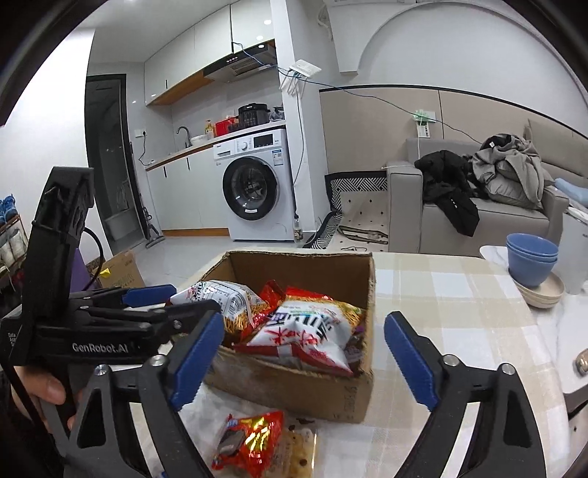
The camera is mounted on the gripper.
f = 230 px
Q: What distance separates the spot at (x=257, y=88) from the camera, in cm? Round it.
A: 172 centimeters
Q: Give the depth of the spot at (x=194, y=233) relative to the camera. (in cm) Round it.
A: 227 centimeters
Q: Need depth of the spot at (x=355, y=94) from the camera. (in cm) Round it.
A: 158 centimeters
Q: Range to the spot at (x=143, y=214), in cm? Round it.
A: 222 centimeters
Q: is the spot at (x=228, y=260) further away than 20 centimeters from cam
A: yep
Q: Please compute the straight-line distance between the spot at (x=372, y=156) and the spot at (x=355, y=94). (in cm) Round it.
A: 60 centimeters
